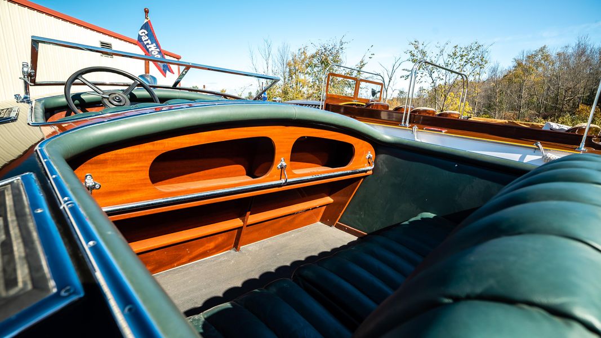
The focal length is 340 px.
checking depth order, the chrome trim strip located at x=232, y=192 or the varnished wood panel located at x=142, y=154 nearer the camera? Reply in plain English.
From the camera's viewpoint, the closer of the chrome trim strip located at x=232, y=192 and the varnished wood panel located at x=142, y=154 is the varnished wood panel.

